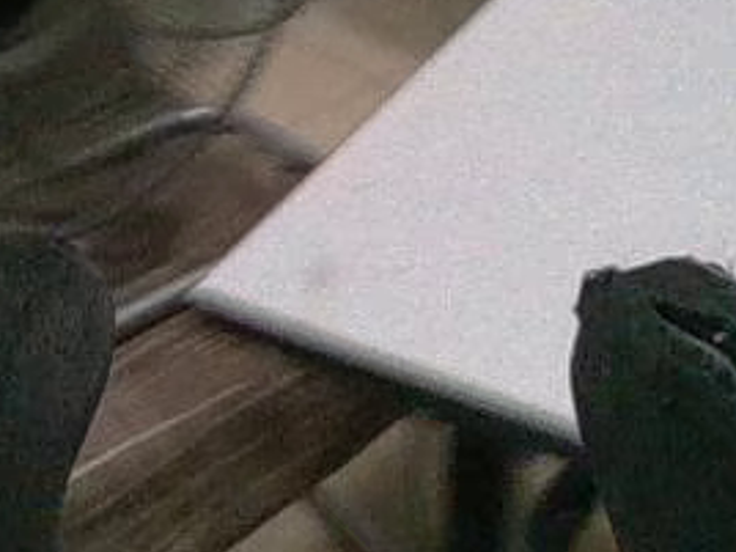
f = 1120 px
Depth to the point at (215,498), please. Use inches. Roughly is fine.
29
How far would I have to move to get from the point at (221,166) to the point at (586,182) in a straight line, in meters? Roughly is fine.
0.52
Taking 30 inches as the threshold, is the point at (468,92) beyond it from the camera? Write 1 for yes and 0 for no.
0
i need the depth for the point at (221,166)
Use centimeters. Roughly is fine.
86
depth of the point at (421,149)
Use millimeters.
398
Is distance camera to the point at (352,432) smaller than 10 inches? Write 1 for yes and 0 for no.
0
